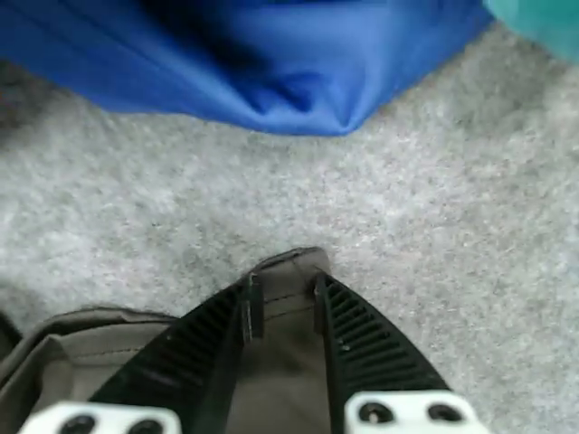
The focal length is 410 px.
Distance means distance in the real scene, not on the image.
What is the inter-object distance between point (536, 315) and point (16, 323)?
18.1 cm

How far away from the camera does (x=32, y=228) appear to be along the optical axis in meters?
0.128

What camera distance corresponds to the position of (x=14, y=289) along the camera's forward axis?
0.137 metres

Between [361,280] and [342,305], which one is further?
[361,280]

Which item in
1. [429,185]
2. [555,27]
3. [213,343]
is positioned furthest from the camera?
[429,185]

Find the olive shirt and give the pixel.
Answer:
(281, 363)

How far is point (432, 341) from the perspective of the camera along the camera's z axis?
14.9cm

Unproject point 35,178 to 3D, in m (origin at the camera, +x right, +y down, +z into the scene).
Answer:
(-0.072, -0.010, 0.122)

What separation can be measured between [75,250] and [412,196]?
10.7 cm

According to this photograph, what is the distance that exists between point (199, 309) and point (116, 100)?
0.055 m

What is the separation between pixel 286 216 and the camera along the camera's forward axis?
12.8 centimetres

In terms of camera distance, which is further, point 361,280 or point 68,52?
point 361,280

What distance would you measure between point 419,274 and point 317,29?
0.285 ft

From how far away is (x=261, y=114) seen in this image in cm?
8.5

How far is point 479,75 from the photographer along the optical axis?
11.2 centimetres

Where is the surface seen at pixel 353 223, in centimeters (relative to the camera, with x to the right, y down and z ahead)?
(2.3, 0.3, 12.9)

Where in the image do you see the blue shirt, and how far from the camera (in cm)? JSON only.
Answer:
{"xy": [272, 63], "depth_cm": 9.4}

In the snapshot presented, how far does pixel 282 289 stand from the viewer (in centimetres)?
13.0

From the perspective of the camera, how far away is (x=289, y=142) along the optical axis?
0.389 ft
